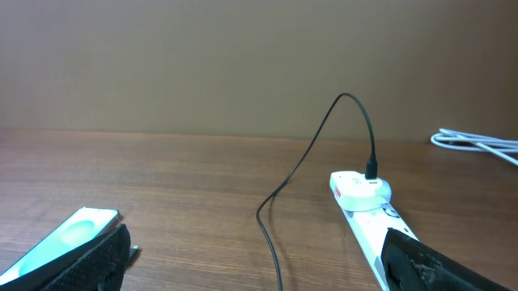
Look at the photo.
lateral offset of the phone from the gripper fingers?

0.233 m to the left

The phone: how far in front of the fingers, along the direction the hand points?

0.213 m

